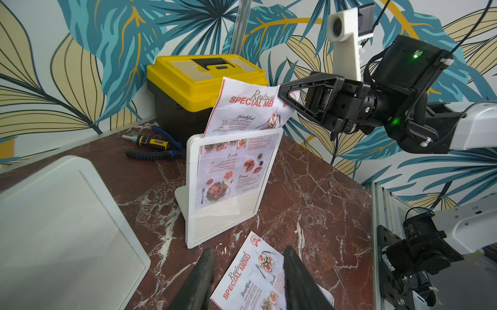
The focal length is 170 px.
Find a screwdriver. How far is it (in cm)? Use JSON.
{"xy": [140, 140], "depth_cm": 43.8}
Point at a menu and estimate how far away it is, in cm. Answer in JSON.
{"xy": [251, 286], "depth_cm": 31.8}
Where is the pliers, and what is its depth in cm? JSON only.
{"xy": [176, 152], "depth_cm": 45.2}
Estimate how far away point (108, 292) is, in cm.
21.4
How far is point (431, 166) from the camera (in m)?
0.578
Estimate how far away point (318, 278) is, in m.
0.368
